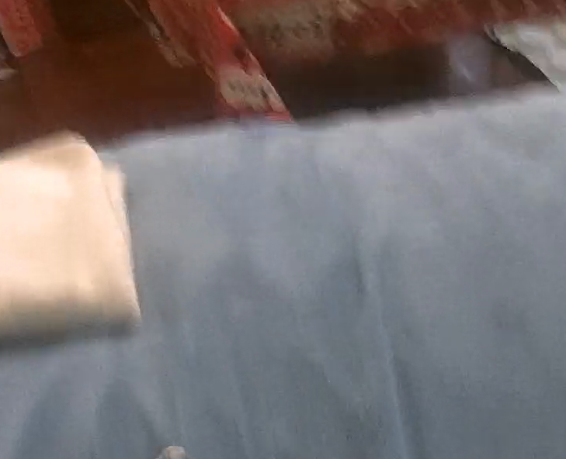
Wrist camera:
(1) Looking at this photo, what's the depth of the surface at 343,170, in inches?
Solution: I'd say 15.5 in.
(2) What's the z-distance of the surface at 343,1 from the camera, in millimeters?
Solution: 951 mm, roughly.
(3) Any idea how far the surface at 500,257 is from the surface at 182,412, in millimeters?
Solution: I get 202 mm.
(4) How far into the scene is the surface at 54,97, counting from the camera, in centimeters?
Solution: Approximately 203.2 cm.
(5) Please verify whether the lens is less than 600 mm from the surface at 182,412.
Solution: Yes
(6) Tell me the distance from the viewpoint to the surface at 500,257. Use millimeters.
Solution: About 322 mm.
